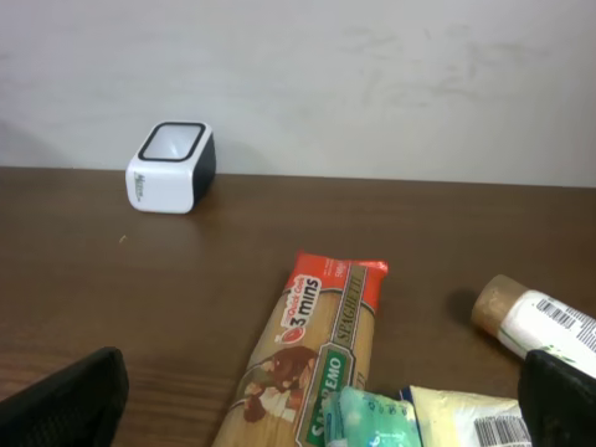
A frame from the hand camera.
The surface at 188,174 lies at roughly 50.9 centimeters from the camera.
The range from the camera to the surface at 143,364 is 31.9 centimeters.
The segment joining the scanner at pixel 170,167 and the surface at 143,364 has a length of 26.9 centimeters.
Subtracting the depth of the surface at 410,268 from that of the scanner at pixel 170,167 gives 9.9 centimeters.
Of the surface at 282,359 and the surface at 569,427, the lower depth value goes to the surface at 569,427.
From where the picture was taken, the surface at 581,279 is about 38.9 centimeters away.
